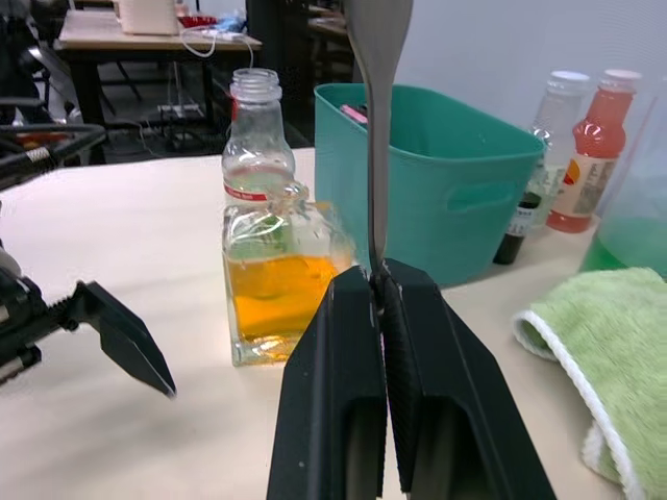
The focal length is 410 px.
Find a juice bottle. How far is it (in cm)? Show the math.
Location: (598, 132)
Endpoints: (571, 232), (618, 70)
Size in pixels = √((618 - 571)² + (232 - 70)²) = 169 px
Real size ≈ 19.8 cm
Depth = focal length · real size / size in pixels = 410 · 19.8 / 169 = 48.0 cm
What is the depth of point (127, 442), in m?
0.257
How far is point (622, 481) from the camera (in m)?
0.238
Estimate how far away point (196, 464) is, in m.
0.251
